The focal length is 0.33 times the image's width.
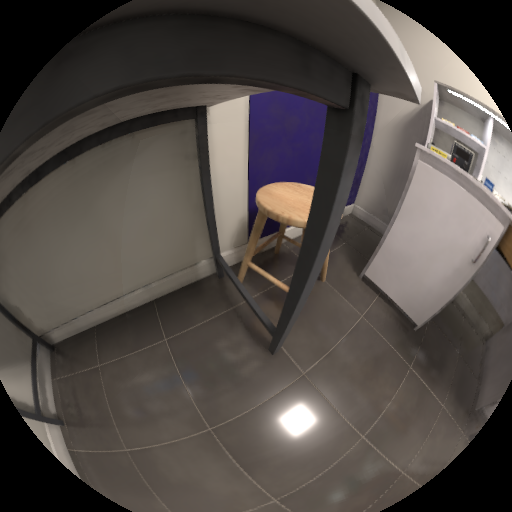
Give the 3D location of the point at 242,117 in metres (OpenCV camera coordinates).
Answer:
(-0.048, -0.488, 0.465)

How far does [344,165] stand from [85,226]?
695 mm

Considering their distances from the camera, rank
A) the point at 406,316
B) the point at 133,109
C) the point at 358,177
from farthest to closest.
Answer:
1. the point at 358,177
2. the point at 406,316
3. the point at 133,109

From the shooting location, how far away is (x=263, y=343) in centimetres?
61.2

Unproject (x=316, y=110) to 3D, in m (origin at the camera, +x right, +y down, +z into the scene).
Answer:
(0.284, -0.682, 0.563)

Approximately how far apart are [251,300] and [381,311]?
0.694 metres

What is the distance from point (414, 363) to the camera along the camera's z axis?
0.455 meters

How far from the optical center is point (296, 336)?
633mm

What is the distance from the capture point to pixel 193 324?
655 mm

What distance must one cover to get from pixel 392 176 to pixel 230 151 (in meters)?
1.243

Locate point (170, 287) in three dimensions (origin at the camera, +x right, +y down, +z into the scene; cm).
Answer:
(-41.1, 15.2, 74.5)

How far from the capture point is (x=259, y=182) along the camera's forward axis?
0.684 m

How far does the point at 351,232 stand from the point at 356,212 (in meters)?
0.341

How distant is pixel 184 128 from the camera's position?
0.395 metres

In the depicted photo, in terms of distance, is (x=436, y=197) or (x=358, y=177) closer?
(x=436, y=197)

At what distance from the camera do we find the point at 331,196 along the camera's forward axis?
0.506 feet

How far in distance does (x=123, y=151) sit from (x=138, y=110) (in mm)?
205

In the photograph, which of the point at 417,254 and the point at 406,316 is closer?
the point at 417,254

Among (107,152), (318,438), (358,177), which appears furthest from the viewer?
(358,177)

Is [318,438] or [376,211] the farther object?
[376,211]

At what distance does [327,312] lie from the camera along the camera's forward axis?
71.0 cm

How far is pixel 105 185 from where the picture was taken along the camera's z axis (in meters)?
0.350

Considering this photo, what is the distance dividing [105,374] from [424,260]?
4.804 ft
